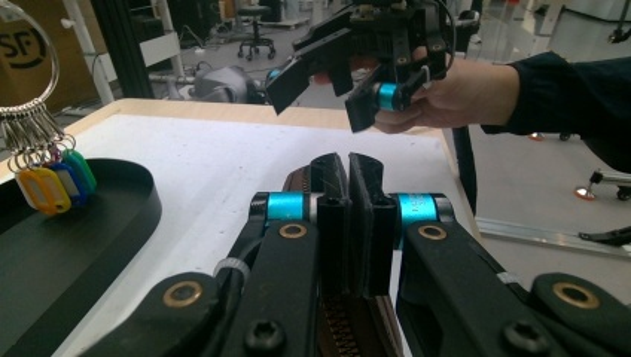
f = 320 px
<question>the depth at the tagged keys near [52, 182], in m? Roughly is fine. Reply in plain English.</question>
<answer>0.3 metres.</answer>
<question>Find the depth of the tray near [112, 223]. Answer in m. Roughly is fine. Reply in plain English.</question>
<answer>Roughly 0.3 metres from the viewpoint.</answer>
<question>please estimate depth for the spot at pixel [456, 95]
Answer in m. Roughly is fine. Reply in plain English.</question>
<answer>The camera is 0.3 metres from the spot at pixel [456, 95].</answer>
